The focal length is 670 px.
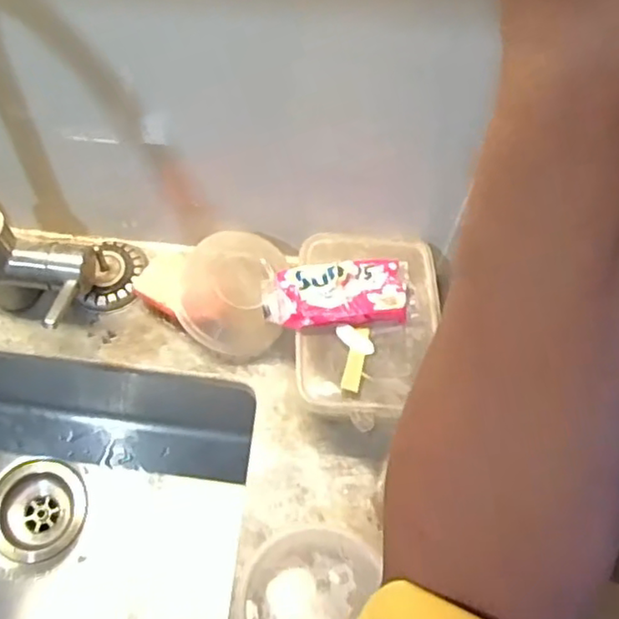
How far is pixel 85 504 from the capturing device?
0.778 metres

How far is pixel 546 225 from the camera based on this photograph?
17.2cm

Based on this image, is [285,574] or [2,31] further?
[285,574]

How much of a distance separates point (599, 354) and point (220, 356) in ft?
1.469

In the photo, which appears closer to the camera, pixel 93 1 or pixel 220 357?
pixel 93 1

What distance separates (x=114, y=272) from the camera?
0.629 meters

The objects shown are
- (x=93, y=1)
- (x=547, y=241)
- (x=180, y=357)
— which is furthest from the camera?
(x=180, y=357)

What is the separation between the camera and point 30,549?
28.98 inches

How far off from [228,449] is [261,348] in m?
0.257

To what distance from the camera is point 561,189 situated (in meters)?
0.165

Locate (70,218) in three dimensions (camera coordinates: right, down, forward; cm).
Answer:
(-24.2, -9.2, 64.8)

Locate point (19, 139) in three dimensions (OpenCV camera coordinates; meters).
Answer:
(-0.246, -0.145, 0.538)

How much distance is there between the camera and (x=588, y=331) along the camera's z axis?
19.2cm

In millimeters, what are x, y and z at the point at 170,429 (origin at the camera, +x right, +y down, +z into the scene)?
(-173, 149, 813)

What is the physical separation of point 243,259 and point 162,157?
118 millimetres

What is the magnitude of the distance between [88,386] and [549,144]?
2.321 ft

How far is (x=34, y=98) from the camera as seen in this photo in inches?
19.73

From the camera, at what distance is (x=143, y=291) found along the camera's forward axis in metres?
0.608

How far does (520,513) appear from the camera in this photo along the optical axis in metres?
0.242

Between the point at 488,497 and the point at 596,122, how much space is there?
14.1 centimetres

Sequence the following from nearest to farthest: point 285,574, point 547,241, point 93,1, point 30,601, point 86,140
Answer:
point 547,241, point 93,1, point 285,574, point 86,140, point 30,601

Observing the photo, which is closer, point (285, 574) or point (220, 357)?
point (285, 574)

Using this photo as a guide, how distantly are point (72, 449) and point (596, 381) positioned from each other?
2.282 feet
